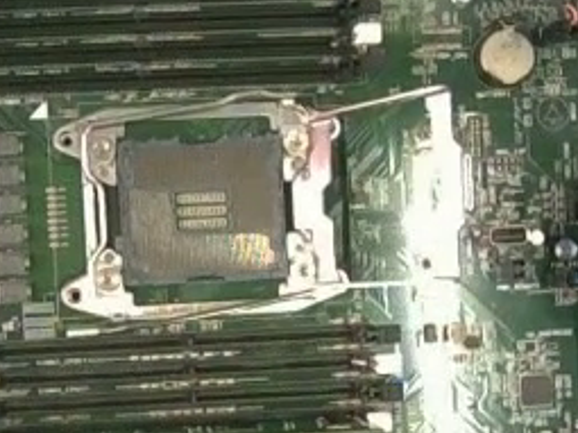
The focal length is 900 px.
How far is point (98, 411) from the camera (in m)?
0.318
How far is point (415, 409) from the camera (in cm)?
32.9
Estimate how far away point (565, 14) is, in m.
0.319
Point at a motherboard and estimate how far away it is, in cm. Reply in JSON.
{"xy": [146, 268], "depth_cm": 32.0}
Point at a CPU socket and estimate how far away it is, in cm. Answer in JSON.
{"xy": [205, 221], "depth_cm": 32.0}
